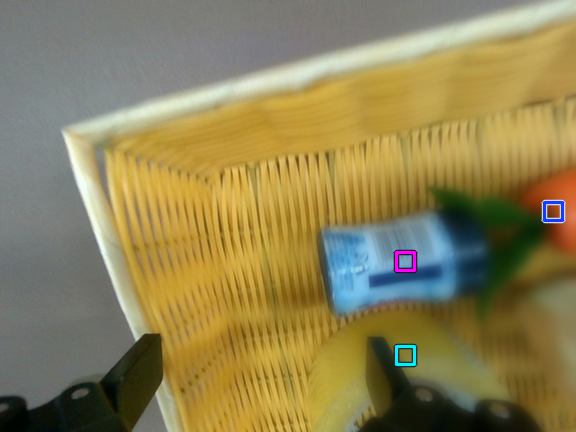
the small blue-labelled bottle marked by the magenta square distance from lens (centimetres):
16.3
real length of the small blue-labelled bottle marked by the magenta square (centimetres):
7.7
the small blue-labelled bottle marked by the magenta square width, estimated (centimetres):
4.1
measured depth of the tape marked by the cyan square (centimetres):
17.4
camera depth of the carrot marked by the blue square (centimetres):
17.3
